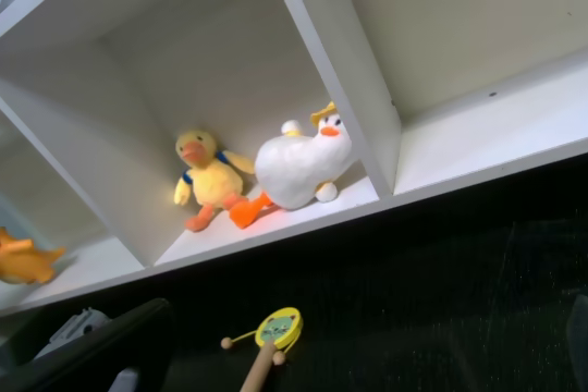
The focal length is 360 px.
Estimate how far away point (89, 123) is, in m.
0.414
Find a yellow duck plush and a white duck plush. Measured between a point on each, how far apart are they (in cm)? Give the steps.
Yellow duck plush: at (215, 181), depth ≈ 46.7 cm
White duck plush: at (302, 162), depth ≈ 34.6 cm
Gap across the image ≈ 13.0 cm
Depth gap = 46.7 − 34.6 = 12.1 cm
Distance = √(gap across the image² + depth gap²) = √(13.0² + 12.1²) = 17.8 cm
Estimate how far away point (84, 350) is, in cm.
6.8
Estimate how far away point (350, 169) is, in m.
0.397
